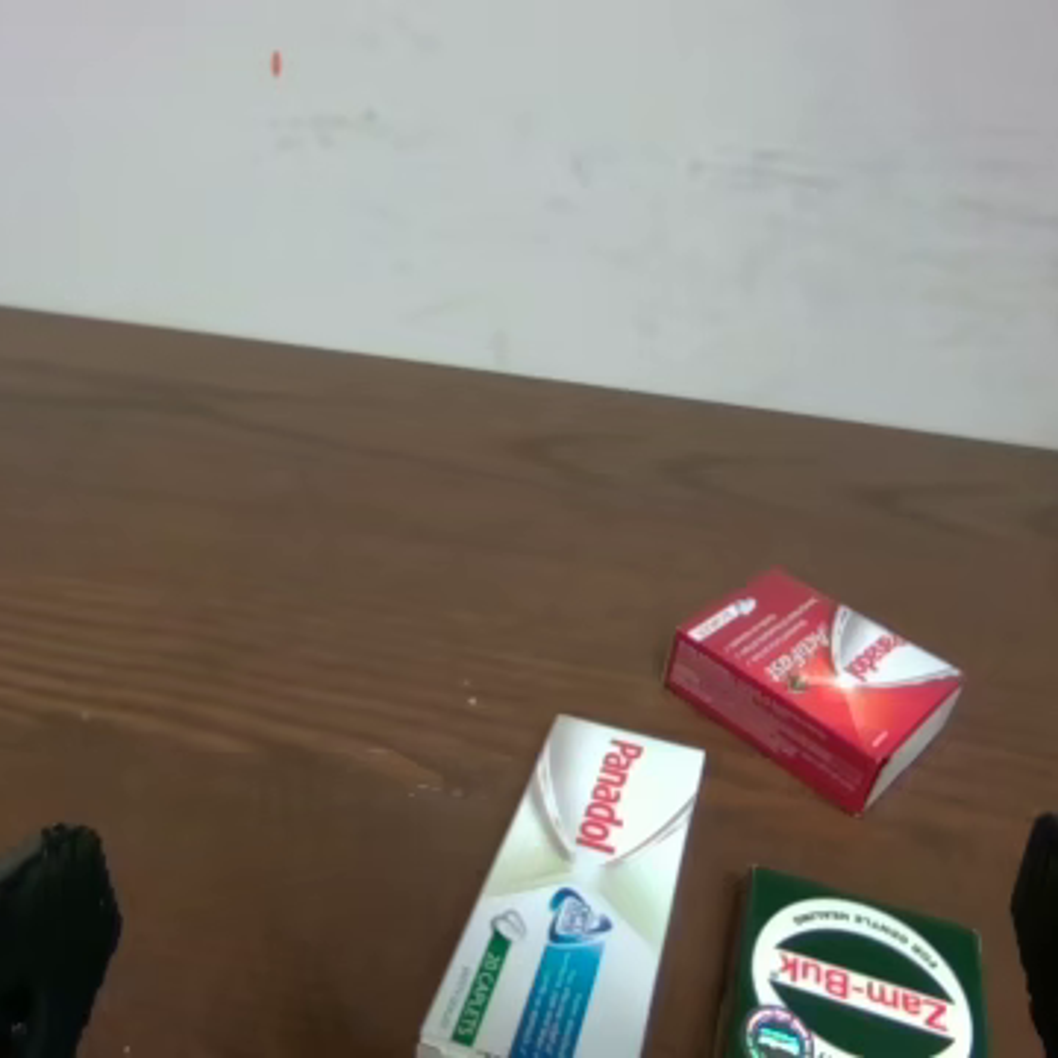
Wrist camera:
Would the red Panadol box near (x=786, y=665) make it through a 6 in-wide passage? yes
What's the camera's distance to the red Panadol box near (x=786, y=665)? Answer in a sentence. The depth of the red Panadol box near (x=786, y=665) is 13.6 in.
The white Panadol box near (x=545, y=997) from the red Panadol box near (x=786, y=665), distance? Answer in a sentence. The distance separating the white Panadol box near (x=545, y=997) and the red Panadol box near (x=786, y=665) is roughly 6.2 in.
